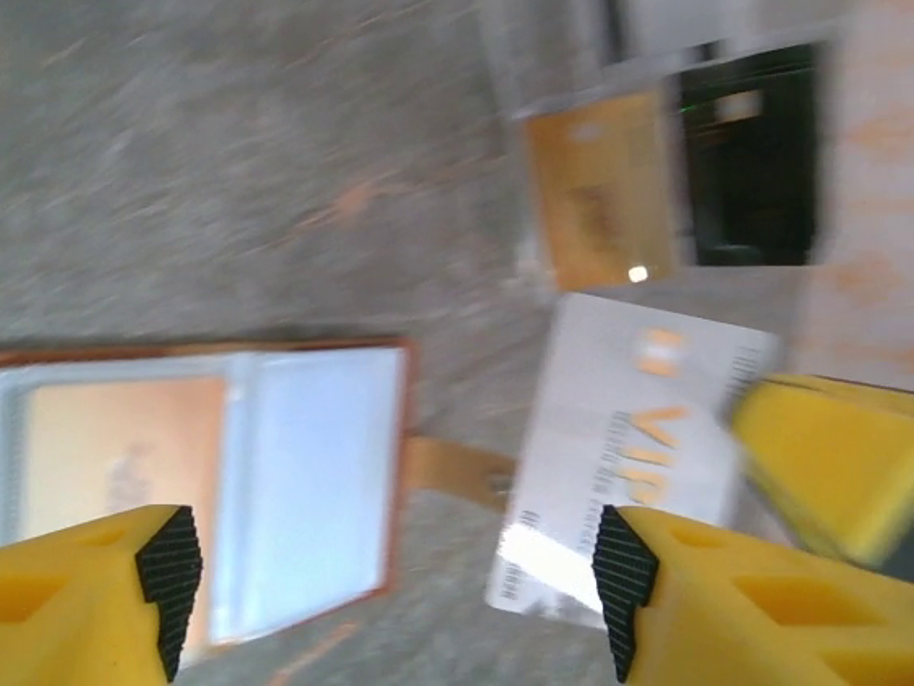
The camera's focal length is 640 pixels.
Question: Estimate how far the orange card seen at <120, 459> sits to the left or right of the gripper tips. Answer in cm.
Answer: left by 7.6 centimetres

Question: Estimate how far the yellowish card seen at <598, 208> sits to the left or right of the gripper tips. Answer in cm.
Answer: right by 9.0 centimetres

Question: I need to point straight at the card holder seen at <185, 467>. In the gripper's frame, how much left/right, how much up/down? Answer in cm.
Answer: left by 6.2 centimetres, down by 5.5 centimetres

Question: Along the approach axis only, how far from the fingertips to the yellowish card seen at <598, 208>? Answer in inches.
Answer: 8.1 inches

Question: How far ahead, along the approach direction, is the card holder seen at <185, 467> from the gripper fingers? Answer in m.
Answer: 0.077 metres

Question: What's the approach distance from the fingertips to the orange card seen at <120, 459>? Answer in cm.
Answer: 6.8 centimetres

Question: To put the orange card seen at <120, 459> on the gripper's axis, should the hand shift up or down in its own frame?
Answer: down

